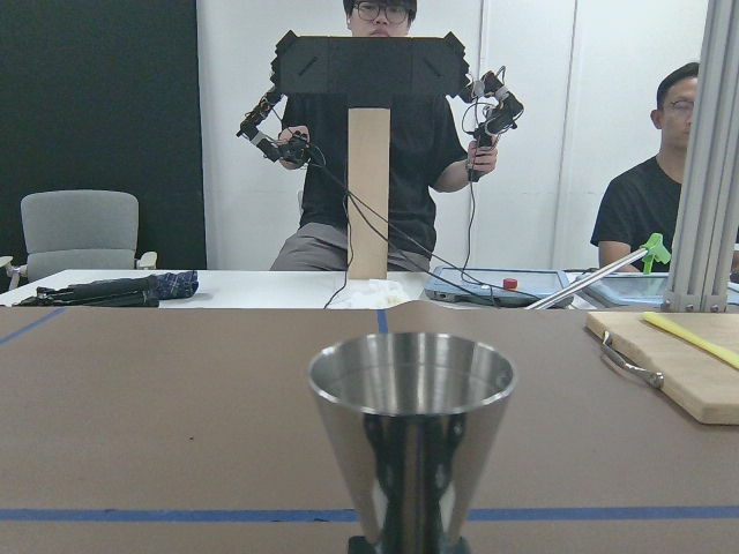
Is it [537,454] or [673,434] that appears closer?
[537,454]

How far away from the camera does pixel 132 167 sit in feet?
7.567

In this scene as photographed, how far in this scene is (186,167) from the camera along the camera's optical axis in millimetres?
2329

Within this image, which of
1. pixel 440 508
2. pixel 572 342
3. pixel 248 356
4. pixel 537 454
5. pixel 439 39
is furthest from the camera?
pixel 439 39

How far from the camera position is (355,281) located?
126.7 cm

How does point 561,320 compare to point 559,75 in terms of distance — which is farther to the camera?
point 559,75

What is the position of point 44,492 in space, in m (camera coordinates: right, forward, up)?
(-0.192, 0.315, -0.125)

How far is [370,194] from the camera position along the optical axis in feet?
4.102

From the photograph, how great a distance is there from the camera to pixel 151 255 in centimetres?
218.9

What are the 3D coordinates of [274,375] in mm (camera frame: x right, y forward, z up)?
(-86, 482, -86)

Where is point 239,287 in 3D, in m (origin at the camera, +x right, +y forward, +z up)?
(-0.289, 1.189, -0.018)

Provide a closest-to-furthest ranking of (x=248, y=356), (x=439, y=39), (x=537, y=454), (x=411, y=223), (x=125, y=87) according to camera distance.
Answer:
(x=537, y=454) < (x=248, y=356) < (x=439, y=39) < (x=411, y=223) < (x=125, y=87)

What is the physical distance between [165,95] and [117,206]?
51.0 centimetres

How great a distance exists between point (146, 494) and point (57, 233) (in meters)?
2.203

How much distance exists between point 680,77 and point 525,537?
177.4 cm

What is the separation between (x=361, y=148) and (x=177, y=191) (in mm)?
1390

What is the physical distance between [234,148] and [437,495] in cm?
244.5

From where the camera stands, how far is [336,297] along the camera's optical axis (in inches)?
44.02

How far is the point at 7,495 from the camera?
31.2 centimetres

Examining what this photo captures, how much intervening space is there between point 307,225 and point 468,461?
1452mm

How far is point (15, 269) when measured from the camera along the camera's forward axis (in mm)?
2093

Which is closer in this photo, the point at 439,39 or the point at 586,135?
the point at 439,39

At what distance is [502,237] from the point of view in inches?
101.95
